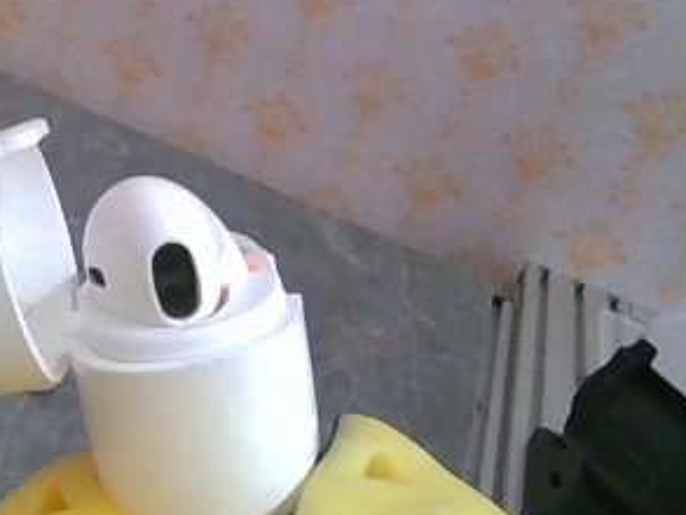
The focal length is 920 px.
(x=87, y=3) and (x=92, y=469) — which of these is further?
(x=87, y=3)

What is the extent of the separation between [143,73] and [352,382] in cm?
36.4

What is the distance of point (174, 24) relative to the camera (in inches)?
30.73

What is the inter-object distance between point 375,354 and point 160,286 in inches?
22.42

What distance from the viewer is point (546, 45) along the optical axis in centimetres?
72.9

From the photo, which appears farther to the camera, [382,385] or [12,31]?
[12,31]

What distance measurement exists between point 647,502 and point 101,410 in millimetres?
432

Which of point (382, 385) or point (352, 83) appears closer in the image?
point (382, 385)

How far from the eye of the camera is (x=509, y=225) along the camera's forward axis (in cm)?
80.9

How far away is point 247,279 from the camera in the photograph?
8.6cm

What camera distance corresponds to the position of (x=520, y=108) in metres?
0.758

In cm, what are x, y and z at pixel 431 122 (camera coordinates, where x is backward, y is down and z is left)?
(-77.8, -11.3, -7.2)

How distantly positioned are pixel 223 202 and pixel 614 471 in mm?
367

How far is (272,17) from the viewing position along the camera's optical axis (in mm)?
760

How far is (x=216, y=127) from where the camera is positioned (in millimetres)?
820

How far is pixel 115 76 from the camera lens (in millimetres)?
816

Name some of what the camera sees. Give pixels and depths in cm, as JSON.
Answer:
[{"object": "open charging case", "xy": [207, 410], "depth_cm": 8.2}]

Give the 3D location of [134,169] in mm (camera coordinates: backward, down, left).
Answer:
(-728, -70, 169)
